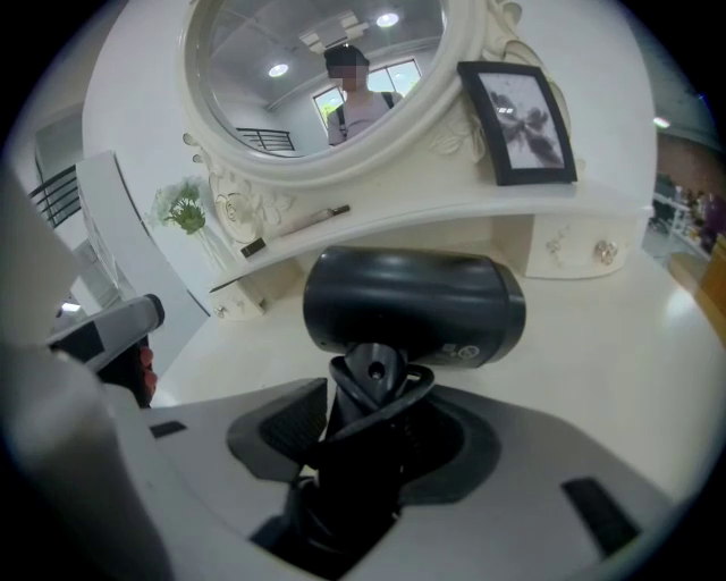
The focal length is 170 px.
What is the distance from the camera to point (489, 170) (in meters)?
0.169

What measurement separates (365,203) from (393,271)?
205 millimetres

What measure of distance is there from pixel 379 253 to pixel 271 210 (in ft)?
0.976

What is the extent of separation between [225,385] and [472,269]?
0.295m

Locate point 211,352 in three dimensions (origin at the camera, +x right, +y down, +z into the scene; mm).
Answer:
(-284, 110, 248)

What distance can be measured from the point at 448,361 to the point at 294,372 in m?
0.148

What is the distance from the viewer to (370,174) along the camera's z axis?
215 mm

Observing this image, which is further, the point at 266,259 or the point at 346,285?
the point at 266,259

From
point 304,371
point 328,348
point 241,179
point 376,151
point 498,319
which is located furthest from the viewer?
point 241,179

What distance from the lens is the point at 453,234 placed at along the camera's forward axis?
235 millimetres

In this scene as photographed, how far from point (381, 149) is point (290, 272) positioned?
27.2 cm

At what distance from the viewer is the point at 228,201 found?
0.271 m

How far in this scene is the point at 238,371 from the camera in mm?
189

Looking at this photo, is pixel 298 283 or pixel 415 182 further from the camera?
pixel 298 283

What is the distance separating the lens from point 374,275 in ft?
0.291

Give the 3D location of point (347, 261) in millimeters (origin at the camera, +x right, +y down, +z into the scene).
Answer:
(-9, -18, 95)

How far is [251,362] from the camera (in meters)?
0.196

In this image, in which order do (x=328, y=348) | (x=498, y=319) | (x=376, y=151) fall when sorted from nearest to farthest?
(x=498, y=319) < (x=328, y=348) < (x=376, y=151)

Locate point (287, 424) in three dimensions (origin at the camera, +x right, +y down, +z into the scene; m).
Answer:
(-0.035, 0.060, 0.064)

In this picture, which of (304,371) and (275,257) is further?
(275,257)

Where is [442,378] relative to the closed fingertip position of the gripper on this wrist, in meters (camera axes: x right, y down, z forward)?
(0.067, 0.012, 0.010)

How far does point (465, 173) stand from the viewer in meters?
0.183

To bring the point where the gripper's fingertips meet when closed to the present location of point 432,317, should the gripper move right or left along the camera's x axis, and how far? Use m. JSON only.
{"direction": "right", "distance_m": 0.041}

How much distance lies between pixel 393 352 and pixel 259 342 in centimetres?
22.0

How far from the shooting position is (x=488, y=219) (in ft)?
0.671

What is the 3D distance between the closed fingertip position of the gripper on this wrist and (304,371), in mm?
80

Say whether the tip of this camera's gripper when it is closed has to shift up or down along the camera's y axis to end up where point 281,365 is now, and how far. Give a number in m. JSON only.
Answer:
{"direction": "down", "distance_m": 0.029}
